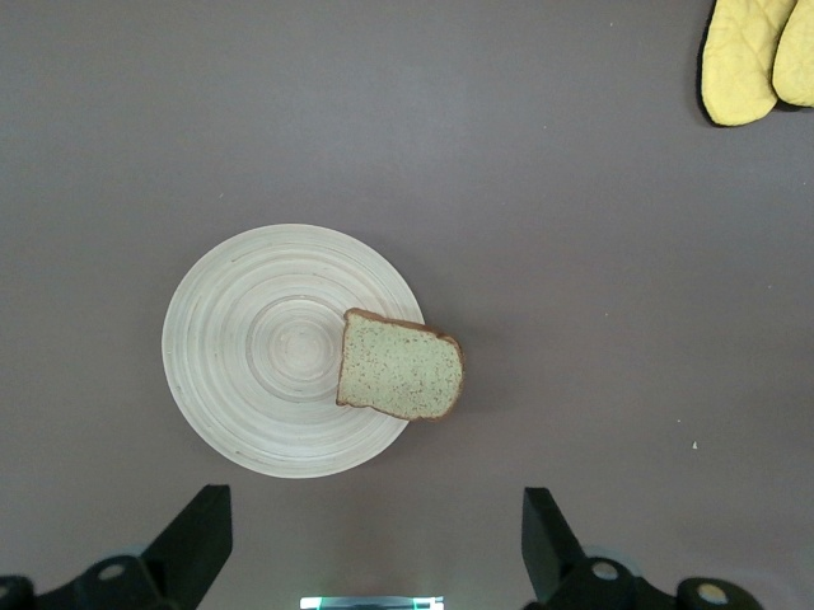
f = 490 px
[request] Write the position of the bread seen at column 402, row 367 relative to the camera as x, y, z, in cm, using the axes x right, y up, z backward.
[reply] (-0.9, -6.4, -55.1)
